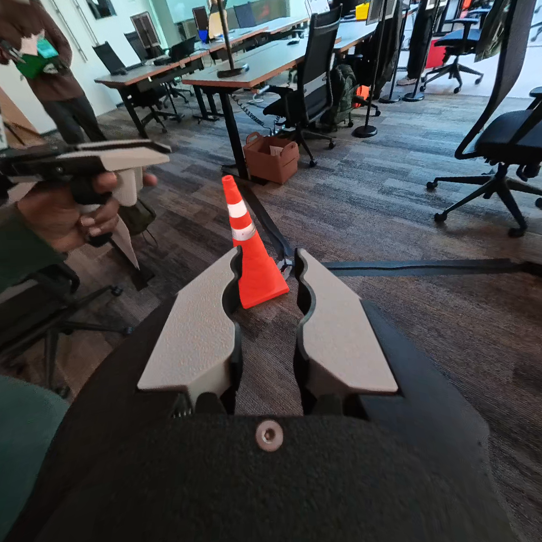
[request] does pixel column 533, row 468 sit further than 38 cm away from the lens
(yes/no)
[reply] Yes
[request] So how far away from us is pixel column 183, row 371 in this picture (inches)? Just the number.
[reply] 2.6
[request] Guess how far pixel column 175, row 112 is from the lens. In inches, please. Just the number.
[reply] 148.5
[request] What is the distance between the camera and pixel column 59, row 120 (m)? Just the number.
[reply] 2.566
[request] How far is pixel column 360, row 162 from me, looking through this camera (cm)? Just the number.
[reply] 219.0
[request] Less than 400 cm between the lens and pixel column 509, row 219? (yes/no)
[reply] Yes
